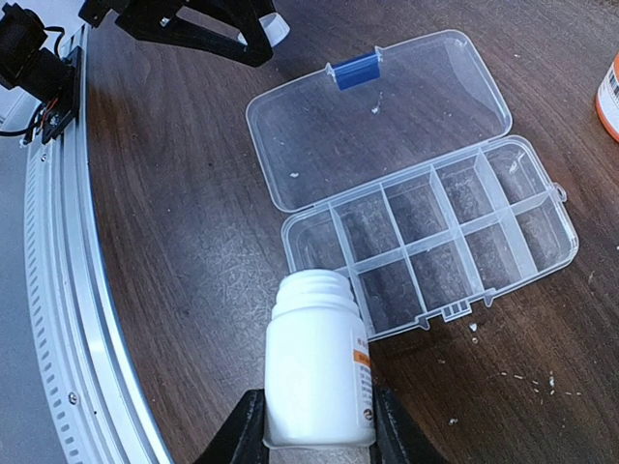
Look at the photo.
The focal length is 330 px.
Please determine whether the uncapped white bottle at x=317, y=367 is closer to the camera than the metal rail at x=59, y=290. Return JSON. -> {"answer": true}
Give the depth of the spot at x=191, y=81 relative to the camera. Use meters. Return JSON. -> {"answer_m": 0.237}
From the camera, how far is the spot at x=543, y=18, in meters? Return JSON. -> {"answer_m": 0.161}
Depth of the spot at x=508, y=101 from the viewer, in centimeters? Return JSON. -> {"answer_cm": 15.4}
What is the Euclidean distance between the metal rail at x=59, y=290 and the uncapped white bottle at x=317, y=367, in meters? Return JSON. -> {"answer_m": 0.259}
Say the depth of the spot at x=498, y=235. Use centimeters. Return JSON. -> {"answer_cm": 13.6}
